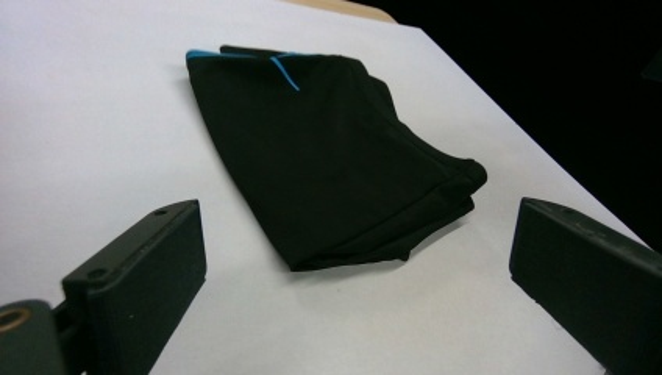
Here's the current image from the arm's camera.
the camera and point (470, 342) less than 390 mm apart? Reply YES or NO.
YES
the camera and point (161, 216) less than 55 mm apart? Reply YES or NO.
NO
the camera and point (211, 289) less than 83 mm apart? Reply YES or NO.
NO
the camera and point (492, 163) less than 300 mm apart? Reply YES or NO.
NO
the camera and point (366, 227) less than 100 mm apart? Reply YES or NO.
NO
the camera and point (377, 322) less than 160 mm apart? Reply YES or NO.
NO
